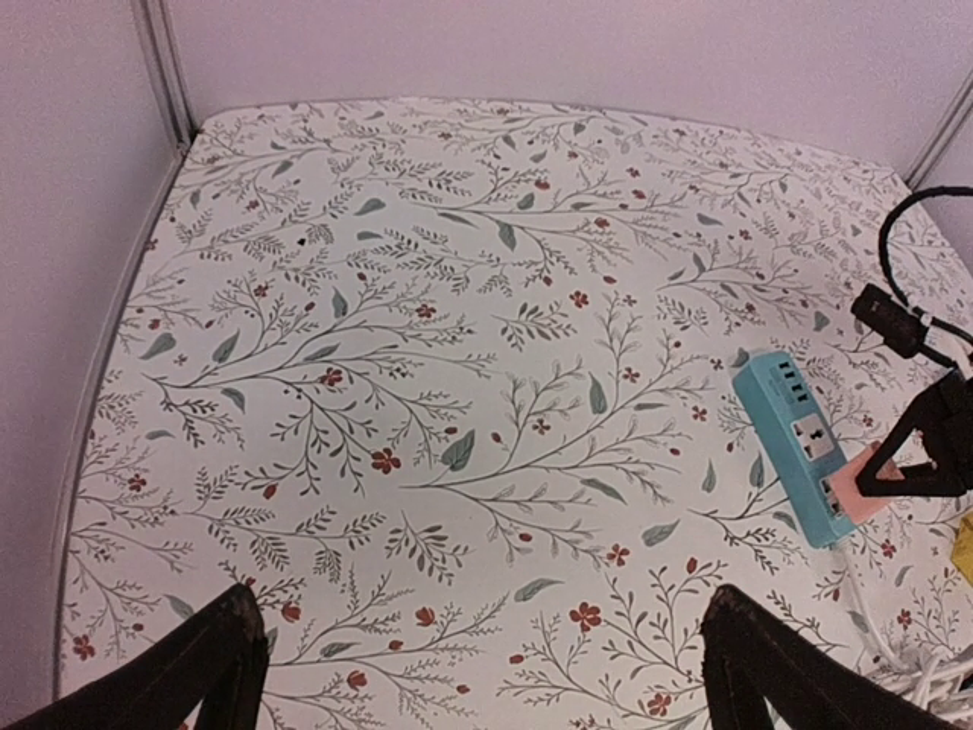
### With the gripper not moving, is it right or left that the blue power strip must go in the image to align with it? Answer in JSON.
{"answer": "left"}

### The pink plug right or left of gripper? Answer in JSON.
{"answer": "right"}

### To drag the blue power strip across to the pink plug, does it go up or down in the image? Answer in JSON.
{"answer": "down"}

